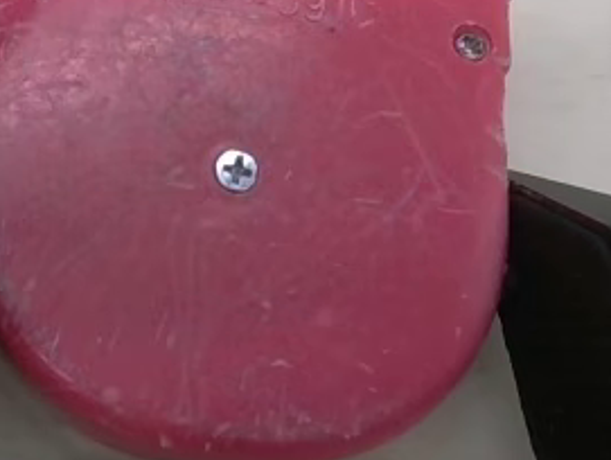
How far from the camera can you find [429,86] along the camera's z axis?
0.306 ft

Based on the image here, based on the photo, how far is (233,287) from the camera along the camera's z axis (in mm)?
84

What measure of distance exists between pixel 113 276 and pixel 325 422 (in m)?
0.023

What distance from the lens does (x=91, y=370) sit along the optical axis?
7.9 centimetres

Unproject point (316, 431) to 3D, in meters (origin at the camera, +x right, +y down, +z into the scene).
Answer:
(0.001, 0.018, 0.084)

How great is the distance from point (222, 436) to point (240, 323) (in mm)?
10

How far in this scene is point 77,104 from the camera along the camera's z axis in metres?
0.085

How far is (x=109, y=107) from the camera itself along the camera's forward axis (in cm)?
8.5

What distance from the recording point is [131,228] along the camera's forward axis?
83mm

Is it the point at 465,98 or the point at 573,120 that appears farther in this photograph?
the point at 573,120

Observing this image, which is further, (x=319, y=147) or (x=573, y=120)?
(x=573, y=120)

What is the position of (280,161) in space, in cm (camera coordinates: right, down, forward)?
(-0.3, -0.7, 8.8)

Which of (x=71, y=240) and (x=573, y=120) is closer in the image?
(x=71, y=240)

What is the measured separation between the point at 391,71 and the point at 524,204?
0.065 feet

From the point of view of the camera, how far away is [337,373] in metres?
0.085

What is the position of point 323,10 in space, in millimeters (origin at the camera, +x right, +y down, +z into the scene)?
(2, -23, 93)

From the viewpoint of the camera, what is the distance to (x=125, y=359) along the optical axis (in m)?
0.080

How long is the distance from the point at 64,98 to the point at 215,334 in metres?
0.027

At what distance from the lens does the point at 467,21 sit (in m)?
0.097

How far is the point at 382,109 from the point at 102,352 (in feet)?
0.121
